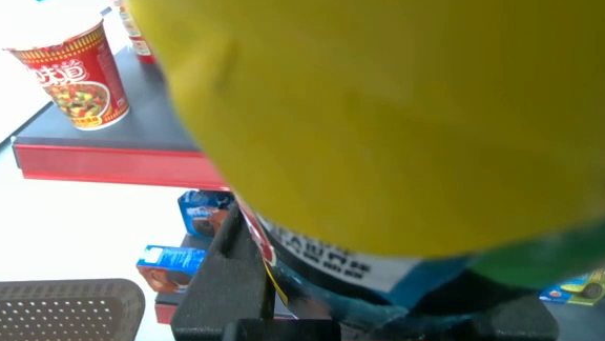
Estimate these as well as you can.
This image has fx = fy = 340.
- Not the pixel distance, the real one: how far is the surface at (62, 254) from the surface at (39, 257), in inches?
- My estimate is 2.8 in.
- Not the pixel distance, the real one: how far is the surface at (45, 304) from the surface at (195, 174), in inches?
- My estimate is 6.6 in.
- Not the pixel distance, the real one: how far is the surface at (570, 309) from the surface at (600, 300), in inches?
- My estimate is 2.5 in.
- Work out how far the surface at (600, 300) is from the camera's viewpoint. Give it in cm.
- 61.0 cm, roughly.
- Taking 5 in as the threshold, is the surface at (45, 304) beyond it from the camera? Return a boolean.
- True
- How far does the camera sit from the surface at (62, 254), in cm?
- The surface at (62, 254) sits about 136.2 cm away.
